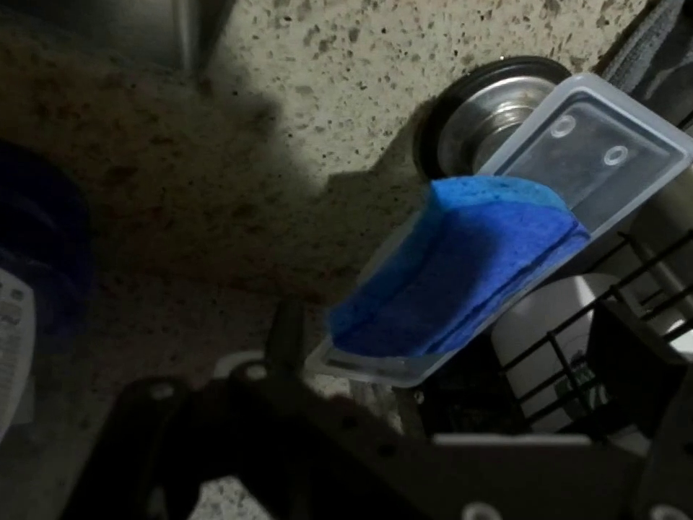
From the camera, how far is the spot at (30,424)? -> 0.226 m
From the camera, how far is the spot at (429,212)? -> 0.193 m
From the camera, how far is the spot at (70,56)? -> 0.207 m
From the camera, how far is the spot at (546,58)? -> 0.249 m
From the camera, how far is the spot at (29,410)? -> 0.219 m
